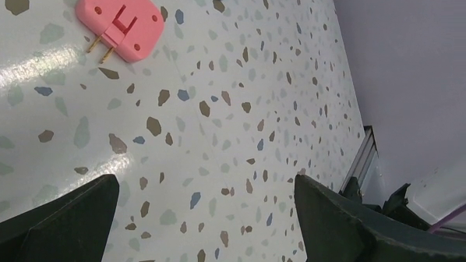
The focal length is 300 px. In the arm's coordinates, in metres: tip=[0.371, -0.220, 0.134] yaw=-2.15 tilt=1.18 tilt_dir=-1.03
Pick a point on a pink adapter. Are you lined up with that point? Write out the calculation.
Pink adapter: pixel (115, 8)
Spot straight below the gripper: (91, 177)
Error right in the picture ~ 0.002 m
Error up in the picture ~ 0.132 m
Picture right, in the arm's axes = (cos(yaw), sin(yaw)) = (cos(-2.15), sin(-2.15)) = (-0.547, -0.837)
Picture up, in the arm's axes = (-sin(yaw), cos(yaw)) = (0.837, -0.547)
Move = error right * picture right + error up * picture up = 0.002 * (-0.547, -0.837) + 0.132 * (0.837, -0.547) = (0.109, -0.074) m
New position = tip + move = (0.371, -0.220) + (0.109, -0.074) = (0.480, -0.294) m
Length of the move = sqrt(0.109**2 + (-0.074)**2) = 0.132 m
Lined up (within 0.02 m)? 0.132 >= 0.02, so no
